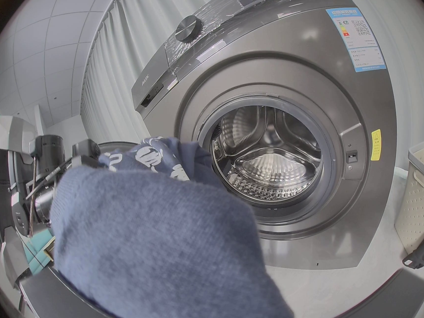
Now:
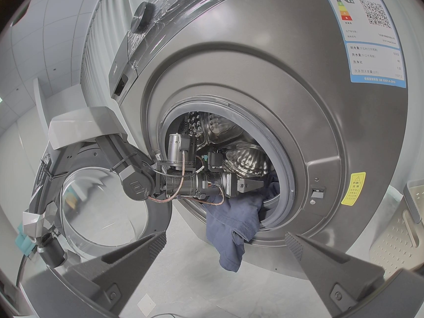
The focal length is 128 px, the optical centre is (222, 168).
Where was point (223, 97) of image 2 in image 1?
[271, 92]
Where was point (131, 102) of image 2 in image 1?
[163, 110]
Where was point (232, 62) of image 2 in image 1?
[278, 66]
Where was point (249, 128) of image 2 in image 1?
[295, 113]
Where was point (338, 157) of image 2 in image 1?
[359, 124]
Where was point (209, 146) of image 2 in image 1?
[227, 159]
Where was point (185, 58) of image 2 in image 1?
[235, 64]
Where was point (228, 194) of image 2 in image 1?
moved
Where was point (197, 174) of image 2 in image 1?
moved
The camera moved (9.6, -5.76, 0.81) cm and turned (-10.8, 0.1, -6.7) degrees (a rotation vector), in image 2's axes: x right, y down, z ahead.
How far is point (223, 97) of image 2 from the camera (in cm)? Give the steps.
Match in image 1: (271, 92)
Lens distortion: too large to triangulate
Depth: about 15.4 cm
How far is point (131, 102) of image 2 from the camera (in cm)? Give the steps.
Match in image 1: (163, 110)
Lens distortion: too large to triangulate
Depth: about 25.9 cm
